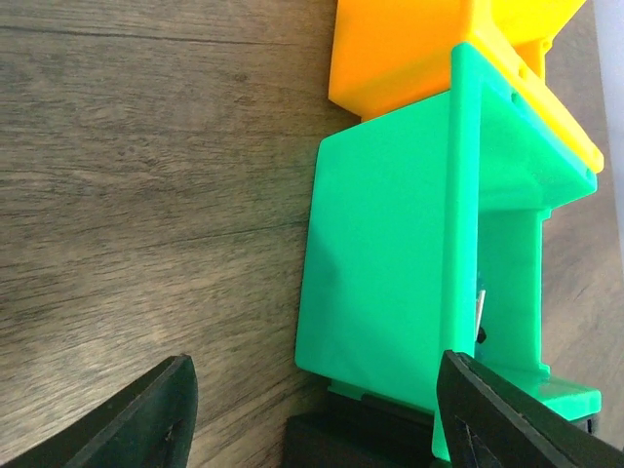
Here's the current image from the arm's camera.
**depth from camera for the green plastic bin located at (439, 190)**
12 cm.

**From the wrist camera, does the green plastic bin show up left or right of the gripper?**
Right.

